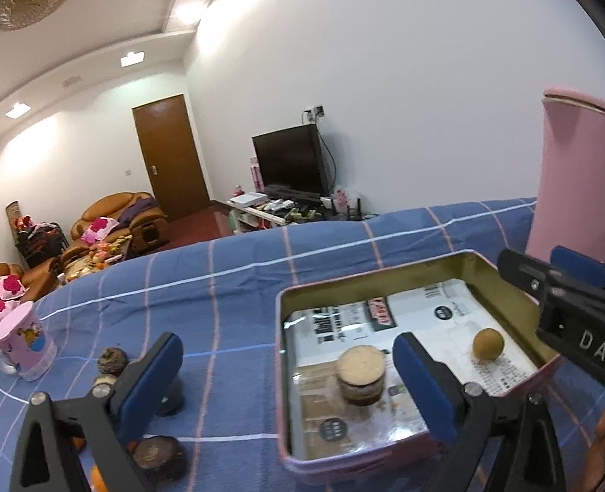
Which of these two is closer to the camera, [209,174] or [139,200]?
[139,200]

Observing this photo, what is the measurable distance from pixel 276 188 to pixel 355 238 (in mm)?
1769

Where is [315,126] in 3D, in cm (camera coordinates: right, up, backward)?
(8.4, 69.8, -140.1)

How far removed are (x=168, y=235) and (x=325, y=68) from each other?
285.7 centimetres

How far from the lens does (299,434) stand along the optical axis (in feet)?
0.456

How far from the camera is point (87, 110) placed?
259.8cm

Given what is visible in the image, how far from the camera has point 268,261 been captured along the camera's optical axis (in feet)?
0.905

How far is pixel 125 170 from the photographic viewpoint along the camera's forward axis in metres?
3.267

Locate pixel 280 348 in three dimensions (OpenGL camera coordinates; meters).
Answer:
(-0.014, -0.066, -0.159)

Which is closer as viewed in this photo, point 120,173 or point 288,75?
point 288,75

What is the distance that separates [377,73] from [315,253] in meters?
1.212

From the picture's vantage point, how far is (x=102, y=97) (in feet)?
8.818

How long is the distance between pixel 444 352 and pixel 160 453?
22.4 centimetres

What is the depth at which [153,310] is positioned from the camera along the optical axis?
0.859ft

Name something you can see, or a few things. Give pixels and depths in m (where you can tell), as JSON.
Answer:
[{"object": "tall pink kettle", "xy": [578, 175]}, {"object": "small round brown fruit", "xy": [488, 344], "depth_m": 0.148}, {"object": "pink printed cup", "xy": [25, 343]}, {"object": "halved dark fruit", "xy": [361, 375], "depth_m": 0.146}, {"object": "pink tin tray", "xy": [285, 448], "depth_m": 0.096}]

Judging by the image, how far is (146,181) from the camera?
3.521 metres

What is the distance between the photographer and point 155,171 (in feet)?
11.745

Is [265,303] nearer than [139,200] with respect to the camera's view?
Yes
